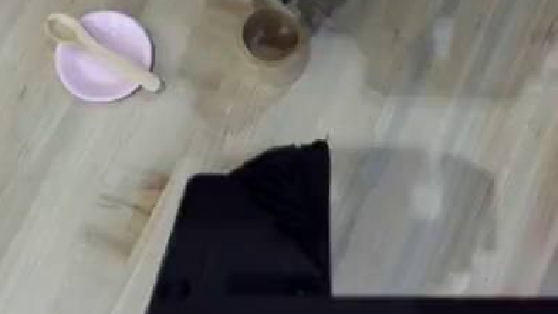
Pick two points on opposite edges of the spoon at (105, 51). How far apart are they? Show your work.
Real size ≈ 11.5 cm
Opposite edges: (47, 20), (163, 82)
Apparent size = sqrt((163 - 47)^2 + (82 - 20)^2) = 132 px
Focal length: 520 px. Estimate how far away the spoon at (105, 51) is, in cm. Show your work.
Distance from the camera = focal length * real size / apparent size = 520 * 11.5 / 132 = 45.3 cm
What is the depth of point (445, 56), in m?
0.461
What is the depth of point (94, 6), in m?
0.453
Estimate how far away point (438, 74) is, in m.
0.458
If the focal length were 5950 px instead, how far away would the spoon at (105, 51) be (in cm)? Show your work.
Distance from the camera = focal length * real size / apparent size = 5950 * 11.5 / 132 = 518.4 cm
